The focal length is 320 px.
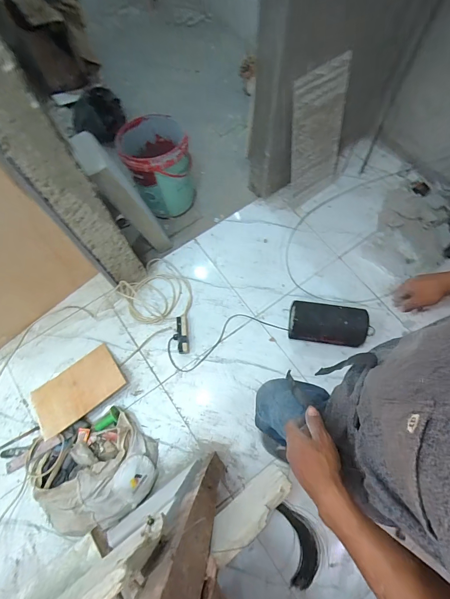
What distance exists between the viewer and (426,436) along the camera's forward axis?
22.2 cm

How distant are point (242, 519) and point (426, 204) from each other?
155.2 centimetres

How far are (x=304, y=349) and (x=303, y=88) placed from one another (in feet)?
3.221

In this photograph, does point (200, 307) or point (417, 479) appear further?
point (200, 307)

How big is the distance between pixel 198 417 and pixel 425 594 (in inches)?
39.70

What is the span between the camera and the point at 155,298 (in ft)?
4.639

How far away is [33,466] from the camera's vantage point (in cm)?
112.6

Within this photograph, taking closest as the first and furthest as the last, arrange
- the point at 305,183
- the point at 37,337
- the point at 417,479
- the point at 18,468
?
the point at 417,479
the point at 18,468
the point at 37,337
the point at 305,183

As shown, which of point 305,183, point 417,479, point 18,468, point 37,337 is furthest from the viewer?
point 305,183

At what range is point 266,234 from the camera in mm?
1508

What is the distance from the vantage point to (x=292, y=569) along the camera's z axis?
1.054 m

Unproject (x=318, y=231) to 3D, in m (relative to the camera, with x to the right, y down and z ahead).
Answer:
(0.449, -0.329, 1.519)

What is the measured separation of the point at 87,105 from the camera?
5.198ft

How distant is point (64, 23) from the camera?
4.956ft

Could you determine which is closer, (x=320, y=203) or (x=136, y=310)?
(x=136, y=310)

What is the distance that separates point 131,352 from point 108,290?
31.7 centimetres

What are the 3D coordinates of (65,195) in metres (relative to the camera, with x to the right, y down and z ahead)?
(-0.442, -0.290, 0.877)

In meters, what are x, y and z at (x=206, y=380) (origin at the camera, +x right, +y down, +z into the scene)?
(-0.075, 0.333, 1.296)

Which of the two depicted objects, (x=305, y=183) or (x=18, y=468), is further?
(x=305, y=183)

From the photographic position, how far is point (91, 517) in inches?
42.94

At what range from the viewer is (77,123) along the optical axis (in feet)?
5.479

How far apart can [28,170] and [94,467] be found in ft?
3.182

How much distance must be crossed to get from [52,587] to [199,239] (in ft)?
4.204
